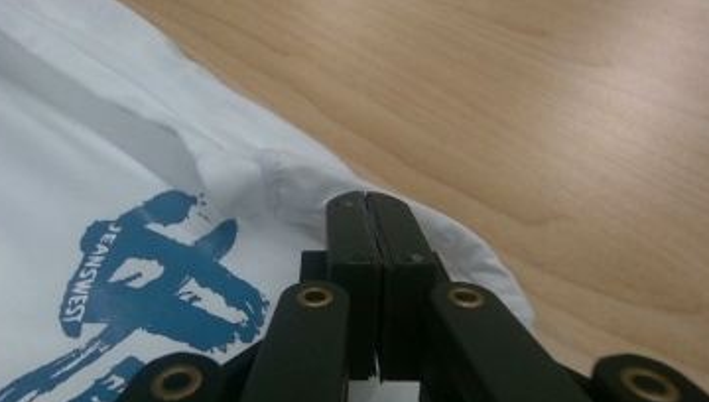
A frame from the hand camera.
[request] Can you tell how much farther the camera is from the point at (554, 24) than from the point at (463, 170)? Reply in plain English.
[reply] It's 55 mm deeper.
[request] distance from the point at (463, 170) to the point at (518, 105)? Reply in plain English.
[reply] My estimate is 47 mm.
[request] Given the point at (457, 38) and the point at (430, 134), return the one closer to the camera. Reply in plain English.
[reply] The point at (430, 134), by the look of it.
[request] How far is the point at (219, 50) from me, looking through this camera? Reply in plain English.
[reply] I'd say 194 mm.
